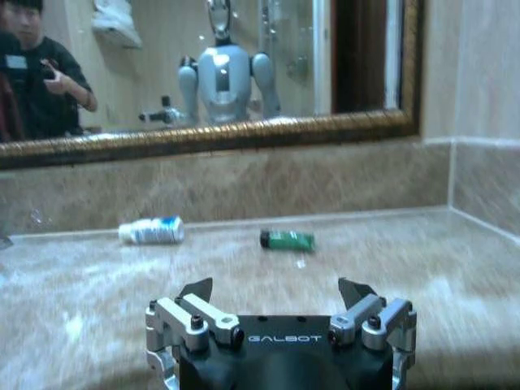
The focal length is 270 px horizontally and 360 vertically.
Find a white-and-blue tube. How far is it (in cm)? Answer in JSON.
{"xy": [151, 231], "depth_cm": 55.3}
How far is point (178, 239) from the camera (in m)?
0.557
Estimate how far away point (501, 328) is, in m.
0.287
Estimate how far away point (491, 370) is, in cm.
25.6
